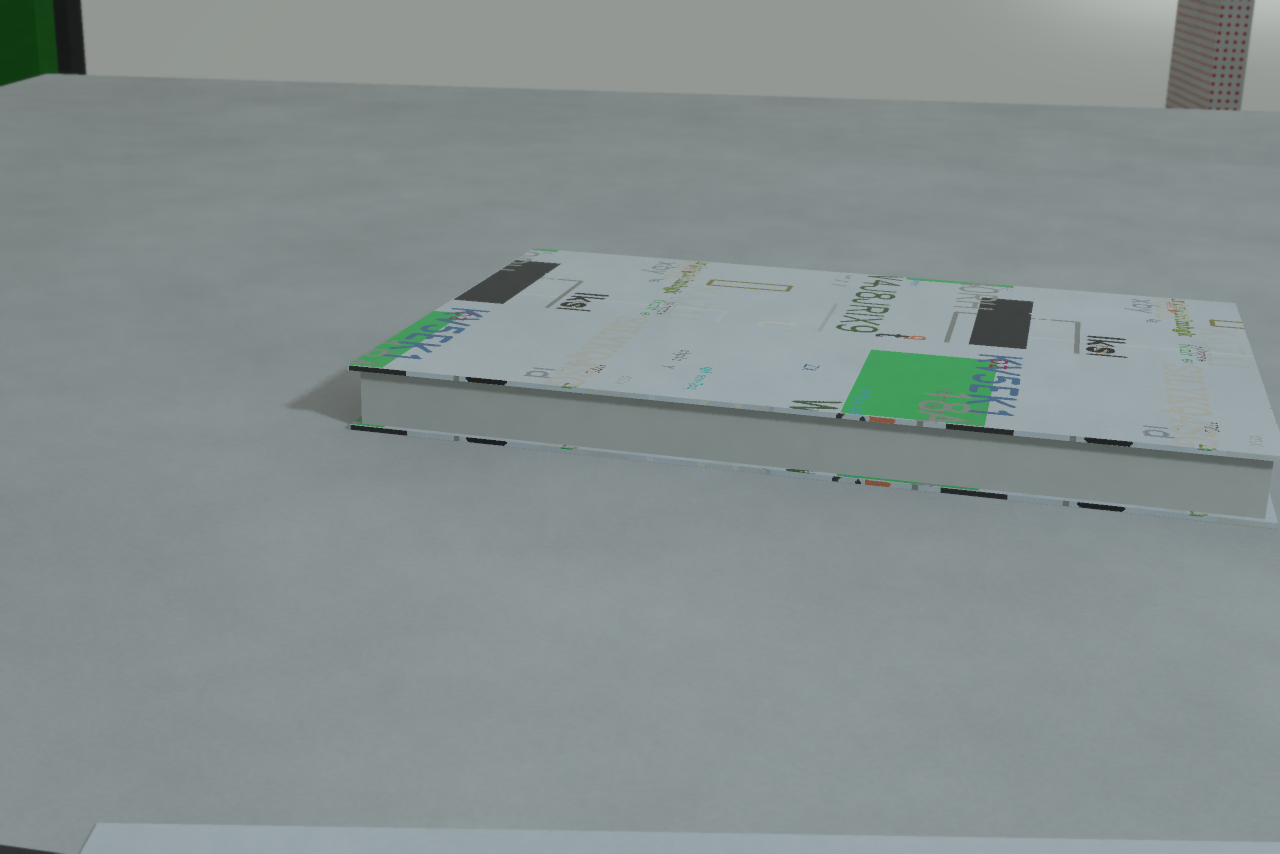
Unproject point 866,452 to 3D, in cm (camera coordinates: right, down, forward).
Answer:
(4.1, 0.5, 30.5)

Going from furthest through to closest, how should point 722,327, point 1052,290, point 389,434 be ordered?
point 1052,290 > point 722,327 > point 389,434

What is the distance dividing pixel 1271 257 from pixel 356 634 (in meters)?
0.363

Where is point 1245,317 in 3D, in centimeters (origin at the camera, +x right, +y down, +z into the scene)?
(15.6, -2.8, 43.5)

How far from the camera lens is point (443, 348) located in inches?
13.29

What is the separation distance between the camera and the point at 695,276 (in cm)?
40.5

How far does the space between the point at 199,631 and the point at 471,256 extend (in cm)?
25.5

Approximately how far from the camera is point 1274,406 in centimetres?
35.9

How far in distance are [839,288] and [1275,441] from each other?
127mm

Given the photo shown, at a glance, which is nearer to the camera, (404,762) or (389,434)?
(404,762)

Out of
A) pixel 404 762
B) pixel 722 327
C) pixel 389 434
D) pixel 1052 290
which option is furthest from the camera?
pixel 1052 290

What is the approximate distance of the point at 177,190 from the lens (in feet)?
1.870

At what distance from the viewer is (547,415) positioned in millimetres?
319

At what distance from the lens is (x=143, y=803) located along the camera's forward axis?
0.640ft

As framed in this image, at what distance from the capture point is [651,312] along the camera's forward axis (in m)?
0.370

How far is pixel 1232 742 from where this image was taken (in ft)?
0.707

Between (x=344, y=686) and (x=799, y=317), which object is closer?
(x=344, y=686)

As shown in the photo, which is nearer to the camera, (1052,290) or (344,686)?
(344,686)

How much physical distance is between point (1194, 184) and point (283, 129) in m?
0.368

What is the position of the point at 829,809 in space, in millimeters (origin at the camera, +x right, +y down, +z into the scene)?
(22, 45, 197)

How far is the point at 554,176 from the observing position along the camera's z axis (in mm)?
616

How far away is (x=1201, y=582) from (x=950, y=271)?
22.4 cm

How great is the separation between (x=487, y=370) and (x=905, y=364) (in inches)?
3.25
